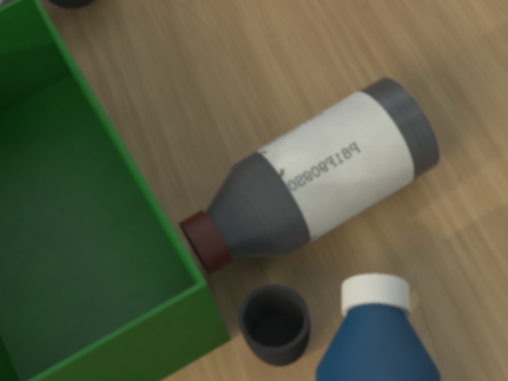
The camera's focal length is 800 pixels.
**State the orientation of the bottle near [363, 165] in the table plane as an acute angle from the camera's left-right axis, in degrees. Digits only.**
31

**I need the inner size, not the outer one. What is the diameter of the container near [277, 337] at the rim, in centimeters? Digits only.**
2.8

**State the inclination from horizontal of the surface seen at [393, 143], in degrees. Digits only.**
37

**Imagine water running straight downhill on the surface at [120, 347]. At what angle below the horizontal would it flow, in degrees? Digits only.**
90

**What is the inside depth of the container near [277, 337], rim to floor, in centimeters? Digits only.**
2.7

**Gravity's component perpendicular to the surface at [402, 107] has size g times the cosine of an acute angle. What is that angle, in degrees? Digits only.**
11

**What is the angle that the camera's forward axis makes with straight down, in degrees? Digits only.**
30

